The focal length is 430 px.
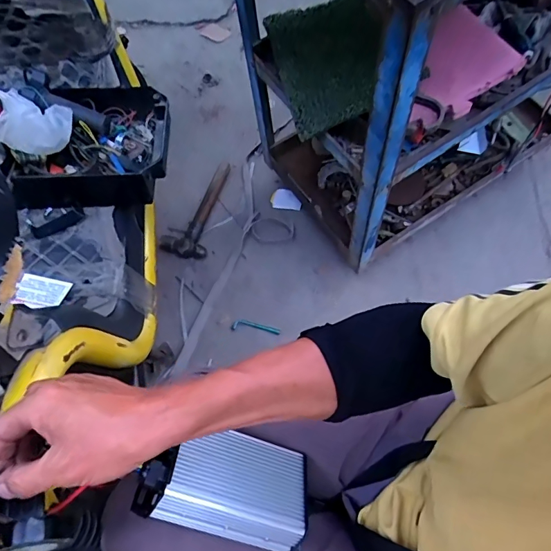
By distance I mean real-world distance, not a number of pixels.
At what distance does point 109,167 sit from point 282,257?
473mm

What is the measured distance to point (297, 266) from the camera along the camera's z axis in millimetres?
1052

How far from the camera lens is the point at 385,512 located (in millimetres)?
462

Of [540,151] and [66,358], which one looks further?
[540,151]

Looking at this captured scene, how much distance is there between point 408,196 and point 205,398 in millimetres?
835

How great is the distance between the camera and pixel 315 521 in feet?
1.65

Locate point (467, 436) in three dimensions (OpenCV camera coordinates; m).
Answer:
(0.166, 0.139, 0.371)

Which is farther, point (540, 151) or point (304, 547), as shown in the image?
point (540, 151)

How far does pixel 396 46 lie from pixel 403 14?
3.2 cm

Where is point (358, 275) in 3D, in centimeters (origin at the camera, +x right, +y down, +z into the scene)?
(19.5, -0.1, 101.9)

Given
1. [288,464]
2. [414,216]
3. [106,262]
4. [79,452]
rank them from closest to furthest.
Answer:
[79,452] → [288,464] → [106,262] → [414,216]

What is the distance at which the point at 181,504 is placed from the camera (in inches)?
16.20

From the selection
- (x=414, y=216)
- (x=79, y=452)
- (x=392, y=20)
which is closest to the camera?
(x=79, y=452)

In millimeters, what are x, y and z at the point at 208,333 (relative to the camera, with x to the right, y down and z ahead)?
(-155, 135, 1009)

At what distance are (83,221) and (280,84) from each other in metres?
0.41

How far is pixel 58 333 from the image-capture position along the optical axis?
47.5 cm

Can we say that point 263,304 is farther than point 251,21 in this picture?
Yes

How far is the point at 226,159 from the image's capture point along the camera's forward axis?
3.992 feet

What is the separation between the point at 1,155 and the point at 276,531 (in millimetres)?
667

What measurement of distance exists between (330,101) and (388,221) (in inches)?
14.75

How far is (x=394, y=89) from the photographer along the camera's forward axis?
0.50m

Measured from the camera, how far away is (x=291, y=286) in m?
1.03

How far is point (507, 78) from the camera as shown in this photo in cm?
75.2
